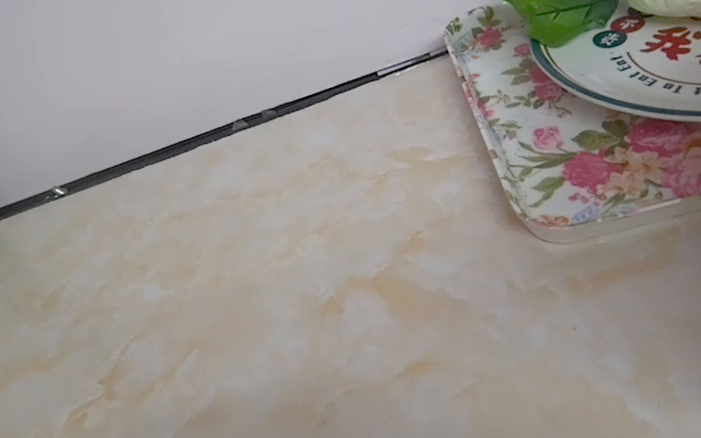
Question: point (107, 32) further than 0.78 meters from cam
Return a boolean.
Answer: False

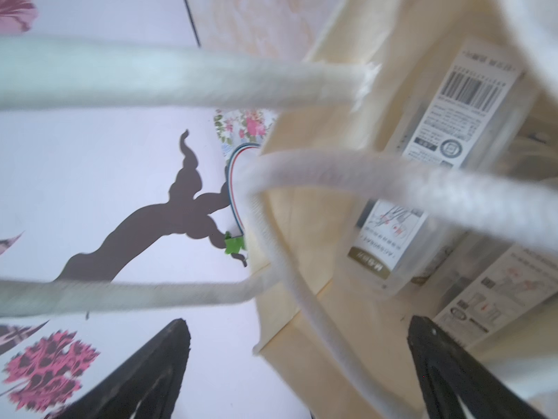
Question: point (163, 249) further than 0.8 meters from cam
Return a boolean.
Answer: False

